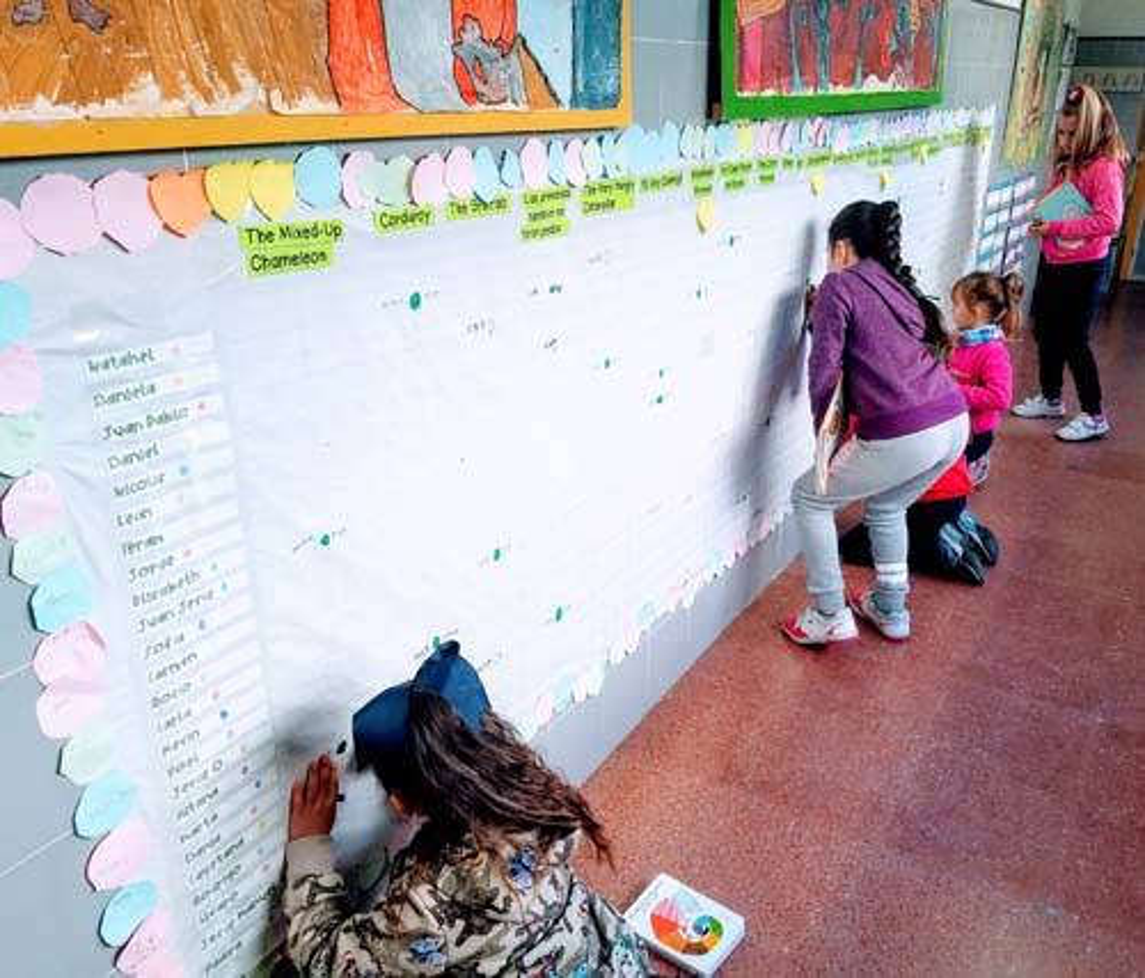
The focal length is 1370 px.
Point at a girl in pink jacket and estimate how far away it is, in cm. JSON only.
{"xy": [1075, 259], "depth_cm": 488.1}
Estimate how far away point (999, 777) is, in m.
3.158
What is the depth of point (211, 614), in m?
2.209
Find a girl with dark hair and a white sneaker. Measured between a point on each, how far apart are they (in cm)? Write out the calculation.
Girl with dark hair: at (885, 413), depth ≈ 339.9 cm
White sneaker: at (820, 626), depth ≈ 362.5 cm
Gap in the image plane ≈ 56.3 cm
Depth gap = 362.5 − 339.9 = 22.6 cm
Straight-line distance = √(gap in the image plane² + depth gap²) = √(56.3² + 22.6²) = 60.7 cm
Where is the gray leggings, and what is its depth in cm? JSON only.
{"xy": [882, 507], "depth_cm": 361.2}
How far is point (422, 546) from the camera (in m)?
2.508
